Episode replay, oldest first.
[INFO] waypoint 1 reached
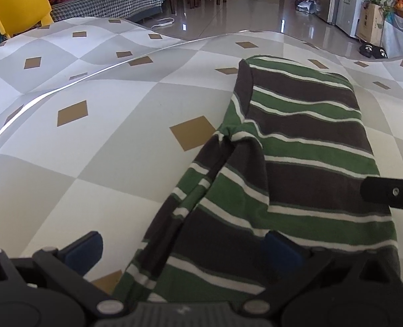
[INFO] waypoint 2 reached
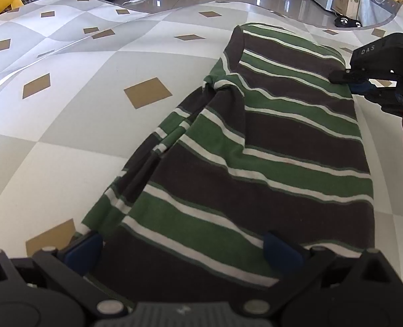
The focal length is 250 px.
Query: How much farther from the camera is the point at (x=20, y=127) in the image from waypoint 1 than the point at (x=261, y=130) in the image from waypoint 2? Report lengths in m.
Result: 0.078 metres
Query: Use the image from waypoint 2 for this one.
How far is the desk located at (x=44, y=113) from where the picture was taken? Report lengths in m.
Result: 0.236 metres
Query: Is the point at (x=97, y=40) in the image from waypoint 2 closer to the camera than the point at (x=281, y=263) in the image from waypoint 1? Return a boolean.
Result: false
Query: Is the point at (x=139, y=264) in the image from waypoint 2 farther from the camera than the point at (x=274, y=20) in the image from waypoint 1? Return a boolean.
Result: false
